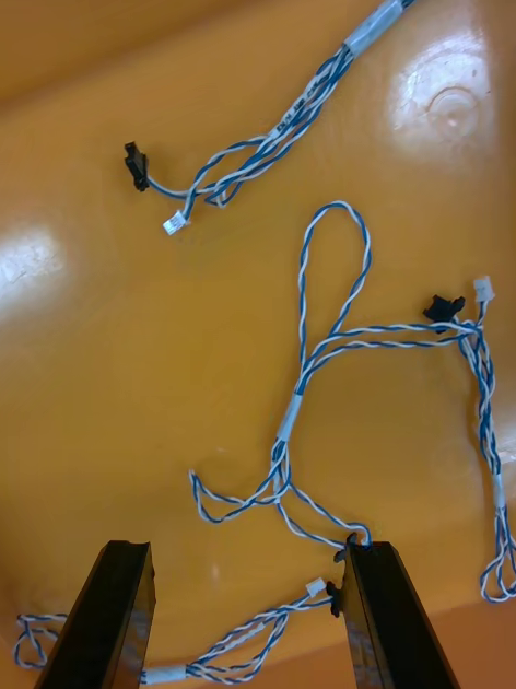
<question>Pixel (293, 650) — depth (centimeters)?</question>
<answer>21.2 cm</answer>
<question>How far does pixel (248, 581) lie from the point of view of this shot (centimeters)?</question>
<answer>19.8 cm</answer>
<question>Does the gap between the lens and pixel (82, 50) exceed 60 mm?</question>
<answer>Yes</answer>
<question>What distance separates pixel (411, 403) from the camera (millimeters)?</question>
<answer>176 mm</answer>
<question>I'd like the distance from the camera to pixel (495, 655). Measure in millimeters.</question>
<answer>190 mm</answer>
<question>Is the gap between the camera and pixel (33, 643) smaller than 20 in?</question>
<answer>Yes</answer>
